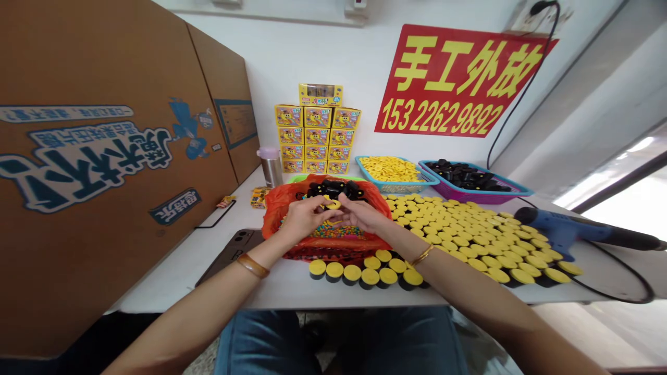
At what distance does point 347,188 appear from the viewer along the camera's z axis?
1.814 ft

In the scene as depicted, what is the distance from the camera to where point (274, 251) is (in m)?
0.258

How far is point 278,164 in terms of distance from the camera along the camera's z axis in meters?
0.596

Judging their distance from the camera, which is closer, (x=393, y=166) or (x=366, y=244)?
(x=366, y=244)

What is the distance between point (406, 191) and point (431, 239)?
0.309 meters

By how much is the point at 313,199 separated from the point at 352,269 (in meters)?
0.188

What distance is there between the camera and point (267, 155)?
1.811 ft

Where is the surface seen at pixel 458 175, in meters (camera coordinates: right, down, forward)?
(0.550, -0.071, 0.698)

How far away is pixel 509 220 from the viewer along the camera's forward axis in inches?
18.85

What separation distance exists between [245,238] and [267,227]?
10.8 cm

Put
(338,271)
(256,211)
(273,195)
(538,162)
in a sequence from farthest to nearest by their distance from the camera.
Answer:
(538,162)
(256,211)
(273,195)
(338,271)

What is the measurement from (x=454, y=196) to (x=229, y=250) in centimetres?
72.7

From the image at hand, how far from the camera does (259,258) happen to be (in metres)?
0.252

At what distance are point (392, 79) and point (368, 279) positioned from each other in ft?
2.990

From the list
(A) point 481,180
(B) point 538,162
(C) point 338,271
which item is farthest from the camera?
(B) point 538,162

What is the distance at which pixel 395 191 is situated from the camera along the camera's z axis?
0.645 metres

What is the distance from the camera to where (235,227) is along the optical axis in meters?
0.443

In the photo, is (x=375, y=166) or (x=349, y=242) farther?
(x=375, y=166)

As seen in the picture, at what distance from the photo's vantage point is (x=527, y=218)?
0.497 m

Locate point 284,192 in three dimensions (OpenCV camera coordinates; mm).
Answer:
(-125, 14, 462)

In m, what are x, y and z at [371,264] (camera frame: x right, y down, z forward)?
(0.083, 0.196, 0.319)

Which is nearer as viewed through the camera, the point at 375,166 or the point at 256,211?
the point at 256,211

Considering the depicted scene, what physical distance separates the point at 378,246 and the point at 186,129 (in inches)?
20.35
